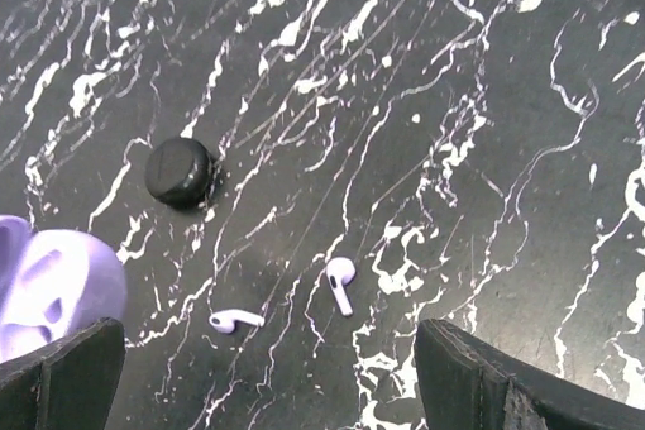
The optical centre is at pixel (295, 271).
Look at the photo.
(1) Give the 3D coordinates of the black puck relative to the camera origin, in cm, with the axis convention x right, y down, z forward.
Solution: (-7.5, -6.5, 33.1)
